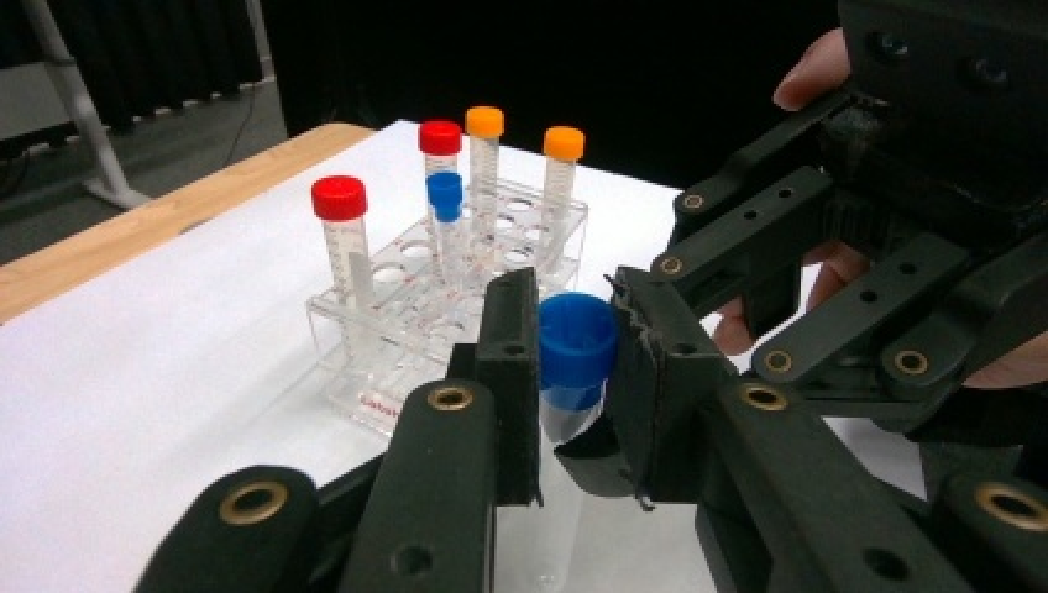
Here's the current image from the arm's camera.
If this photo were flipped top to bottom, would the orange cap at 564,142 appear to the right or left of the red cap at 339,196? Right
Suppose the orange cap at 564,142 and the blue cap at 577,317 were aligned directly in front of the lens, one behind the other. Which would be hidden, the orange cap at 564,142 or the blue cap at 577,317? The orange cap
If the red cap at 339,196 were knocked straight sideways toward the farther of the photo's left and right edges, which edge would it head for, right or left? Right
Using a depth slice that isolates whichever of the red cap at 339,196 and the blue cap at 577,317 is nearer, would the slice exclude the blue cap at 577,317? No
If you slide a card upward over the picture from the bottom, which of the blue cap at 577,317 or the red cap at 339,196 disappears sooner? The blue cap
